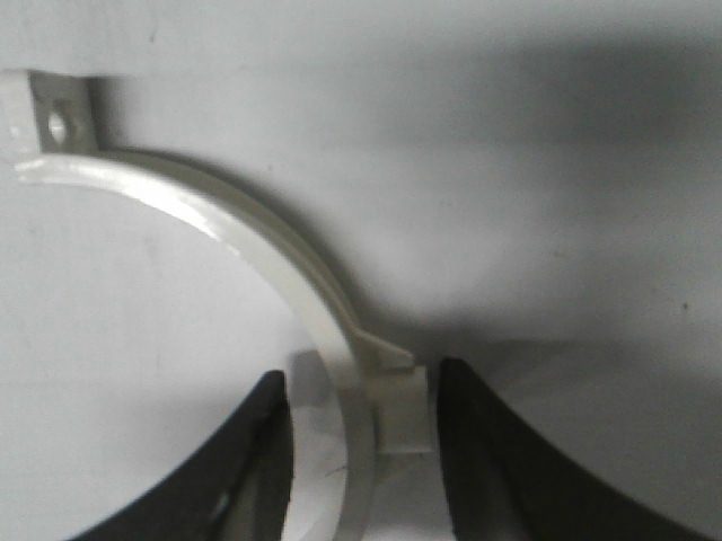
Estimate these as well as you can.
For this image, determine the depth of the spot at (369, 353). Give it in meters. 0.115 m
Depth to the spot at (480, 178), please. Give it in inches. 4.8 in
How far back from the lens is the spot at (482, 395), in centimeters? 9.8 cm
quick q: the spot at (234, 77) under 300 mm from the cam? yes
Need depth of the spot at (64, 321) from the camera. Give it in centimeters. 13.2 cm
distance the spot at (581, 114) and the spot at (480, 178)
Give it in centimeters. 2.5 cm
